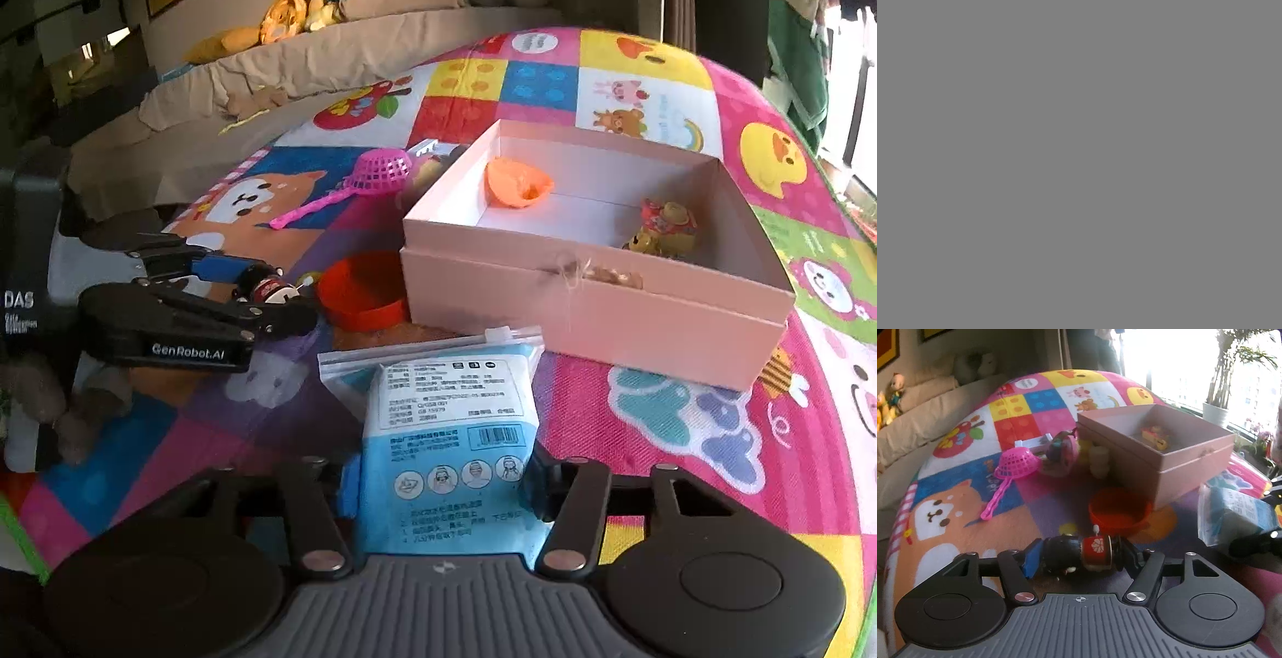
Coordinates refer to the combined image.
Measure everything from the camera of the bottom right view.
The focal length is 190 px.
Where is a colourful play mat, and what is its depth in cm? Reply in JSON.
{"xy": [966, 531], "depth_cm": 19.4}
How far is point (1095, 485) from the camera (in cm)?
24.6
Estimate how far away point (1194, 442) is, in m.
0.305
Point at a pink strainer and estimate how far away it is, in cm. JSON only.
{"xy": [1014, 471], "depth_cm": 27.2}
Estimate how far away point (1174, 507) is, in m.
0.202
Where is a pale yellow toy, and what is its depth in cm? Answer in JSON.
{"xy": [1098, 459], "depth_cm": 23.9}
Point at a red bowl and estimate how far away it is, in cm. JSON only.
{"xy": [1118, 510], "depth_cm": 20.3}
